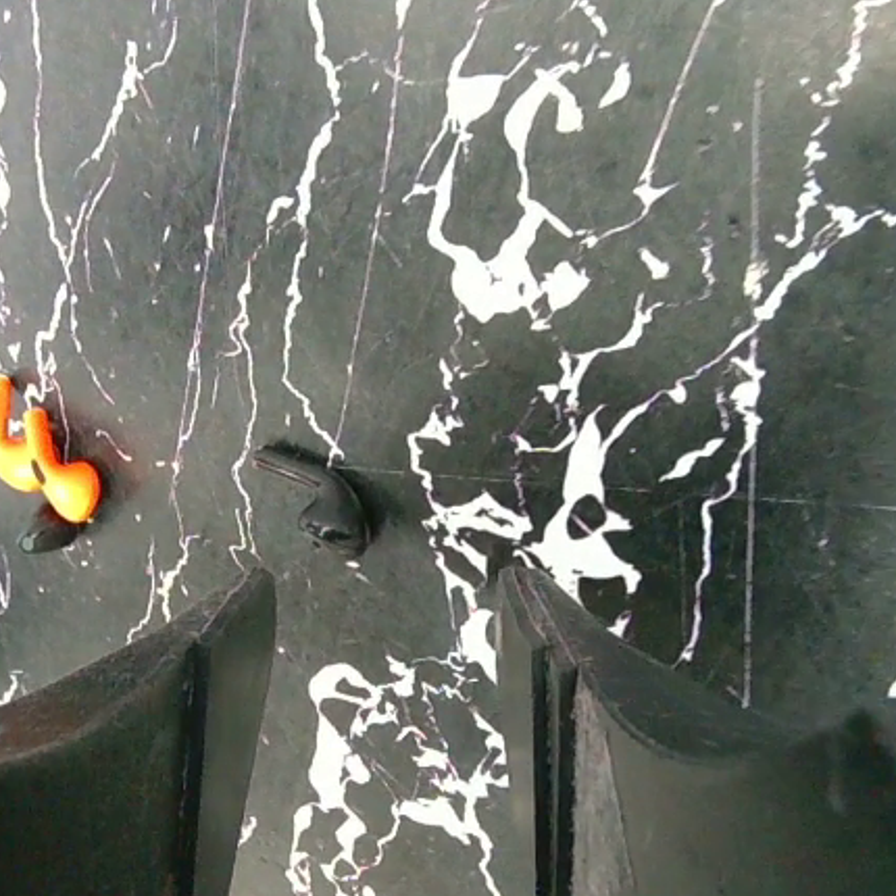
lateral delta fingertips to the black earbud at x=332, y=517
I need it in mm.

11 millimetres left

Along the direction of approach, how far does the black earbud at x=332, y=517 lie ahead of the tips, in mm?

21 millimetres

